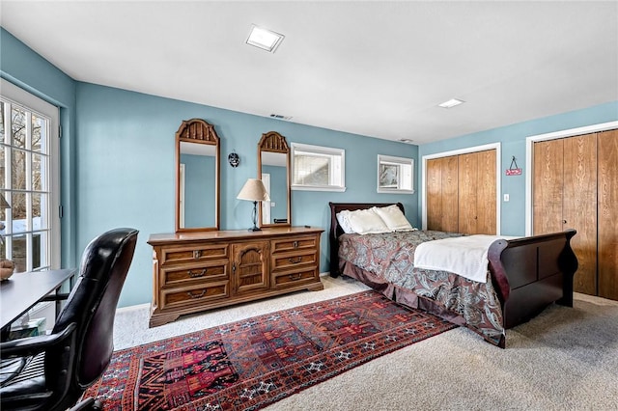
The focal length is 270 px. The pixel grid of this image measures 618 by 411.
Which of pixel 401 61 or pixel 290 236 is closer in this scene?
pixel 401 61

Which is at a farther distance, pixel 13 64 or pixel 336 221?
pixel 336 221

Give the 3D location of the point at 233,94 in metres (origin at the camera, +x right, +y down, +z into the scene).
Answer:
(-0.84, -1.23, 2.95)

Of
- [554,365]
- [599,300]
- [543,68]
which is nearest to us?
[554,365]

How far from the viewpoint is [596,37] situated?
1.91 m

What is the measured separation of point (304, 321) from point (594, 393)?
2.01 meters

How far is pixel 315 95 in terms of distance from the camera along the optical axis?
2.99m

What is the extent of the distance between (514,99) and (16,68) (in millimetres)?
4605

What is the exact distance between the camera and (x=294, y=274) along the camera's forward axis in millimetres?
3328

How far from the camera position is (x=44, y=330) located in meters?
1.93

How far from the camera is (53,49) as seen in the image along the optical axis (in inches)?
83.0

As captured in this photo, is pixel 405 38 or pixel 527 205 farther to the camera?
pixel 527 205

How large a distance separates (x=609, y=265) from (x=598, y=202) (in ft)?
2.51

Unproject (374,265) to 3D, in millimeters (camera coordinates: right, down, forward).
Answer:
(821, 760, 3359)

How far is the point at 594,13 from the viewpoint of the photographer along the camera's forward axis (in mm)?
1688

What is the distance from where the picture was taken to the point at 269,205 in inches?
146

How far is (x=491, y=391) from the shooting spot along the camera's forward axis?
163cm

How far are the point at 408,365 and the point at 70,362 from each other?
6.34 feet

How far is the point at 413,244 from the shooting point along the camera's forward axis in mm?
2930

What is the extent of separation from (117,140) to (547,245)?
179 inches

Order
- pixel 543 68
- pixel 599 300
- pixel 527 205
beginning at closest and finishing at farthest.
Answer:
1. pixel 543 68
2. pixel 599 300
3. pixel 527 205

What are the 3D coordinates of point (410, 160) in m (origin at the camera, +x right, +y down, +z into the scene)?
(2.00, -0.88, 5.25)

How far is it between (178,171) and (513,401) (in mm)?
3444
